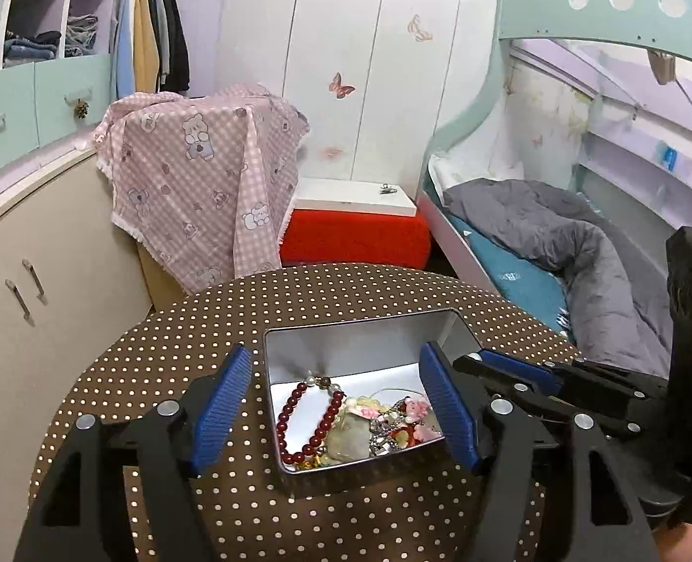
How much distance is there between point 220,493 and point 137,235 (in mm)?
904

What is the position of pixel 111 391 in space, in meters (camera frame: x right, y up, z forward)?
(-0.182, -0.089, 0.178)

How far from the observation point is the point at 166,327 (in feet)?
0.80

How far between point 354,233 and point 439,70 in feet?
3.02

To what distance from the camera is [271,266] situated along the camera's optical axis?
0.85 meters

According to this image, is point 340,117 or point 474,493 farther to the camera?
point 340,117

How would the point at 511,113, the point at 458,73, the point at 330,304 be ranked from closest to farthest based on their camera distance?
1. the point at 330,304
2. the point at 458,73
3. the point at 511,113

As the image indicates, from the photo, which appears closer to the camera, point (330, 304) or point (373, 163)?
point (330, 304)

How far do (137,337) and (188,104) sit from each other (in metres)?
0.80

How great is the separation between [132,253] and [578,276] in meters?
1.49

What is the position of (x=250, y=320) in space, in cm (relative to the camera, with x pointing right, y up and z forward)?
(-8.6, -3.6, 26.8)

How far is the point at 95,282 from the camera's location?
0.65 metres

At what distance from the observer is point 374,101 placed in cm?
128.3

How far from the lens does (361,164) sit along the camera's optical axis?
4.837 ft

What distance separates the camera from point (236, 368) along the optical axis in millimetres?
101

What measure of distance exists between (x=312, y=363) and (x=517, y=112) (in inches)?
69.45

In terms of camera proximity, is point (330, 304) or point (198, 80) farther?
point (198, 80)

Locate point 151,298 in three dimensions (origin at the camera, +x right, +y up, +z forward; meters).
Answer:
(-0.739, -0.074, 1.005)

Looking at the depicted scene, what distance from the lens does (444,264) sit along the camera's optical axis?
61.08 inches

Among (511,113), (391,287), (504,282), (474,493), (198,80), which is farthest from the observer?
(511,113)

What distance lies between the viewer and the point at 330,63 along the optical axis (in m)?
1.15

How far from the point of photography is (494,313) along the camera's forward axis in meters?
0.32

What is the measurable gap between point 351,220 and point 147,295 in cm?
87.8
